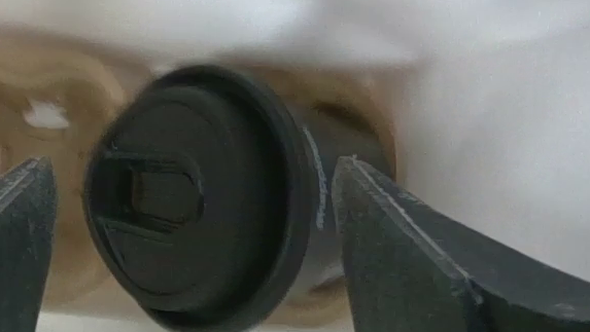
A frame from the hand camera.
At what distance from the camera does the point at [357, 241] appear? Give it in millimeters.
132
How far does the point at [21, 184] sit from the point at [477, 235]? Give it in millimeters.
79
How far is the point at [378, 238] from the point at [357, 241]? Give it in millimeters.
15
What's the camera's distance to the point at [378, 238]? Give it in millimeters.
116
What's the distance from my viewpoint to the point at [352, 237]? Give it in millimeters.
135
Which one is farther, camera-wise: the point at [580, 297] or the point at [21, 184]?
point at [21, 184]
camera to the point at [477, 235] distance pls
Give it in millimeters.
101
